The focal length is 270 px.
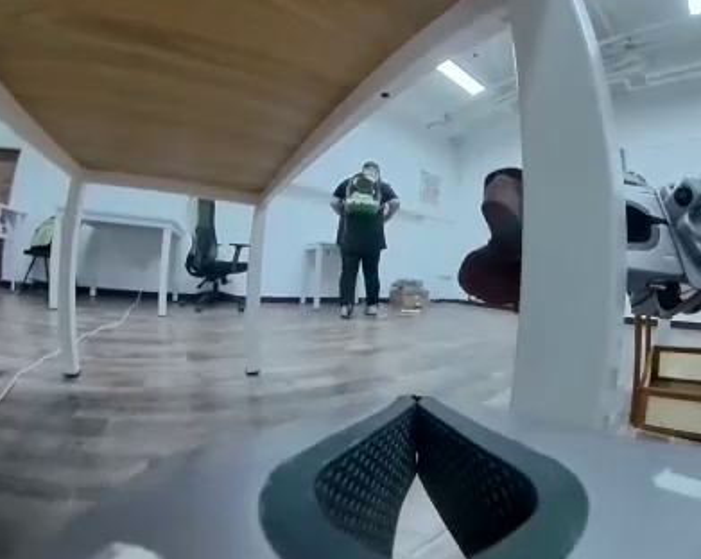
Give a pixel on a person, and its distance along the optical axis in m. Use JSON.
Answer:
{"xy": [363, 237], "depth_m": 2.708}

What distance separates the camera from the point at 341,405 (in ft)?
2.751

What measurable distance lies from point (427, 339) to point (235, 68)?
1757 millimetres

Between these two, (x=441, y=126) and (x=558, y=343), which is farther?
(x=441, y=126)

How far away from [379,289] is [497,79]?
3435 millimetres

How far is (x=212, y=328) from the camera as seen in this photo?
71.24 inches

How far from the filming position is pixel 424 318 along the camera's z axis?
270.7 centimetres

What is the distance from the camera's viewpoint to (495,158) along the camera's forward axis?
11.963ft

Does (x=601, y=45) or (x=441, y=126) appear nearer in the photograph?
(x=601, y=45)

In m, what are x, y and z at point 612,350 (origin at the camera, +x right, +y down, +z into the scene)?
(0.126, 0.038, 0.093)

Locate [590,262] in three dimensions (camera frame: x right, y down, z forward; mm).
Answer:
(114, -7, 98)

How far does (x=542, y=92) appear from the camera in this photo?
114mm

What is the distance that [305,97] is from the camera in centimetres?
41.4

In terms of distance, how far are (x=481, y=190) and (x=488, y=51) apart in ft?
6.930

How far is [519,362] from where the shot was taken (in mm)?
134

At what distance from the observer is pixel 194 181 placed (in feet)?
3.007

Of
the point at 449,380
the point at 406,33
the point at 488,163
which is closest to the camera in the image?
the point at 406,33

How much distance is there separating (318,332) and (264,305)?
4.542 feet
